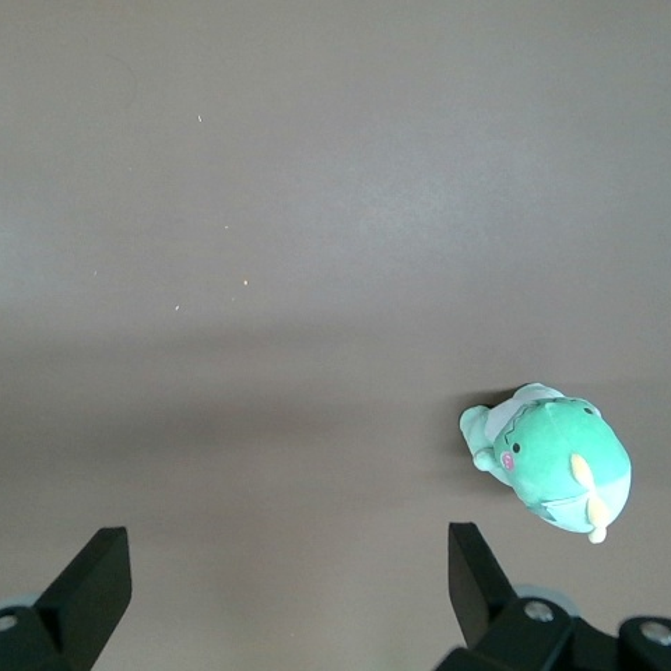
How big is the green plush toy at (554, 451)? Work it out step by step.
Real size ≈ 14.8 cm
Edges: (497, 405), (623, 508)
Size in pixels = √((623 − 497)² + (508 − 405)²) = 163 px
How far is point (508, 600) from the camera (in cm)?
11.2
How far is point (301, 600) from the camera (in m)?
0.647
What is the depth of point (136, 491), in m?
0.632
